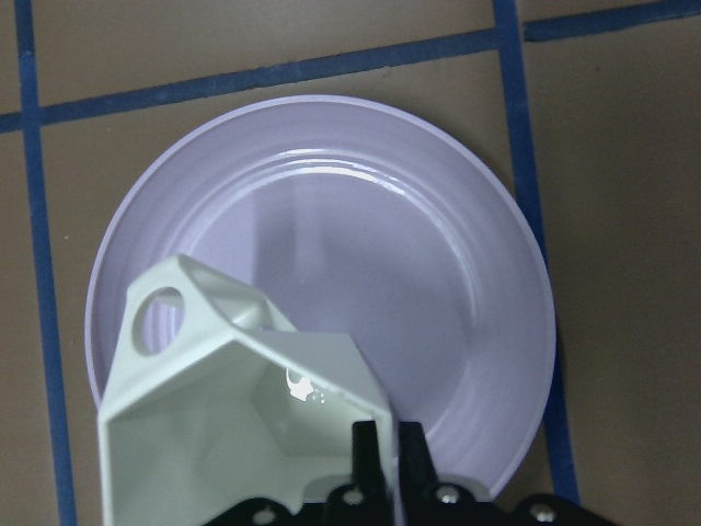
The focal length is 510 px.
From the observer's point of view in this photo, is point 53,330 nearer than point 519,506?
No

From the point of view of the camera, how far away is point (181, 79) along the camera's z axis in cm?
24.6

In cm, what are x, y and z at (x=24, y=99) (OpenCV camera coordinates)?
(-16.8, -8.3, 25.7)

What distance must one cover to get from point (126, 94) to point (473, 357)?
0.682 feet

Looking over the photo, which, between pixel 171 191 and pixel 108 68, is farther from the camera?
pixel 108 68

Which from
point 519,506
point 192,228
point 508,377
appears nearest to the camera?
point 519,506

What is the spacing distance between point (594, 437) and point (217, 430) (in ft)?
0.517

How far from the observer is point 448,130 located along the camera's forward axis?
8.97 inches

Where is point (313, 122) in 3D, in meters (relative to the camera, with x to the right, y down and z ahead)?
(-0.018, -0.060, 0.216)

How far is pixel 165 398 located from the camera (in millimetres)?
157

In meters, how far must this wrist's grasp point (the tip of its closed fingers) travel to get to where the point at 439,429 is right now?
0.067

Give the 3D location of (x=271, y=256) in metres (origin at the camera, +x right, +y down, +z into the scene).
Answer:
(-0.039, -0.002, 0.234)

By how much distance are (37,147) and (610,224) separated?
27.7cm

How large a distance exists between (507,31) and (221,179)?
0.471 ft

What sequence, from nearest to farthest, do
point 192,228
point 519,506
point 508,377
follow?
point 519,506
point 508,377
point 192,228

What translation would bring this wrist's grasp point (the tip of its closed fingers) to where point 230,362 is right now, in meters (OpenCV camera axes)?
(-0.054, -0.025, 0.009)

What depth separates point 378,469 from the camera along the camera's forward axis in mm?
128

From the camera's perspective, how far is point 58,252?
0.834 ft

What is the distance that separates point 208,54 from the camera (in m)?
0.244

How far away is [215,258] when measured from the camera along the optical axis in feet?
0.775

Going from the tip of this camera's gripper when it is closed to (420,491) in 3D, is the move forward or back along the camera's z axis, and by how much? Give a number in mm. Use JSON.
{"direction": "back", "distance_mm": 43}

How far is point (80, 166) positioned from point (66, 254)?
4.5cm

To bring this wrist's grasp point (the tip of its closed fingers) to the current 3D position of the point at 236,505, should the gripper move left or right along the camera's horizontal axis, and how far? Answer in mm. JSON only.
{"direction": "left", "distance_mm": 37}

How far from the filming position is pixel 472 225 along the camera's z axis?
0.214 m

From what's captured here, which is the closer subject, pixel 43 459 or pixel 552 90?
pixel 552 90

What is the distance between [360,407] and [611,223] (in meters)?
0.143

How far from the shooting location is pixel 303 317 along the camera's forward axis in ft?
0.759
